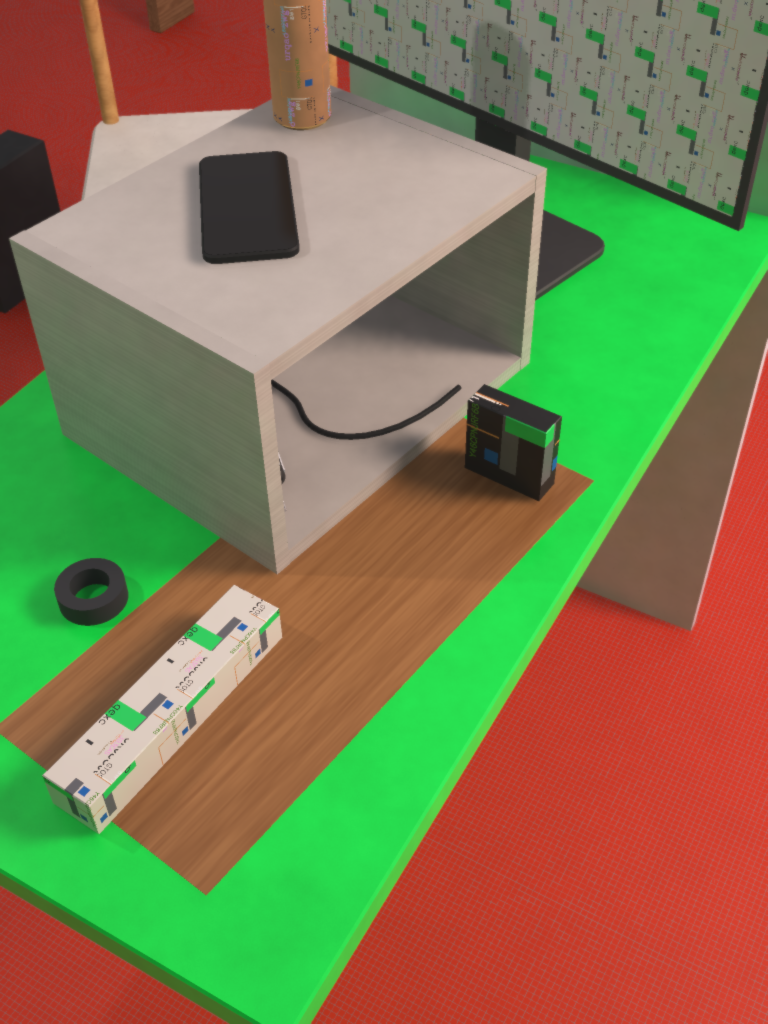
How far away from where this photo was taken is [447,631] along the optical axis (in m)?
0.947

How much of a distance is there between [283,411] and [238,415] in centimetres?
22.6

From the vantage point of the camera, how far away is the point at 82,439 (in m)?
1.095

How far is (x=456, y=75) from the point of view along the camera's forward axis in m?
1.226

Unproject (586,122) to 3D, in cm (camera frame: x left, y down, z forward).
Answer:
(-19.1, -36.8, 113.9)

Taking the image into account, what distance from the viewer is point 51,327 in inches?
39.69

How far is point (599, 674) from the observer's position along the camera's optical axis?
1.807 meters

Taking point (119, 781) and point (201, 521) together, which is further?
point (201, 521)

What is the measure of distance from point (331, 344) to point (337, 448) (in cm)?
15.2

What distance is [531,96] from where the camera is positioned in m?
1.171

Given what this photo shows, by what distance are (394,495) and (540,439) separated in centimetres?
14.1

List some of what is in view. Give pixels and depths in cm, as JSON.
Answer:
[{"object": "monitor", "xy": [587, 91], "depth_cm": 111.9}, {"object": "phone", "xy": [247, 208], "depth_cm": 98.0}]

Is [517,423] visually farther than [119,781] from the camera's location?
Yes

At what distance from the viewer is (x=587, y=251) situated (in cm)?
130.0

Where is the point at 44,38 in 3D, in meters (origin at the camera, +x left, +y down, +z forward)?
(0.953, -1.329, 3.386)

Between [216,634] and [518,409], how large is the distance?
316 mm

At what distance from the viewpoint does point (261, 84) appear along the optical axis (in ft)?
10.398

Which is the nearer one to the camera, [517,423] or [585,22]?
[517,423]
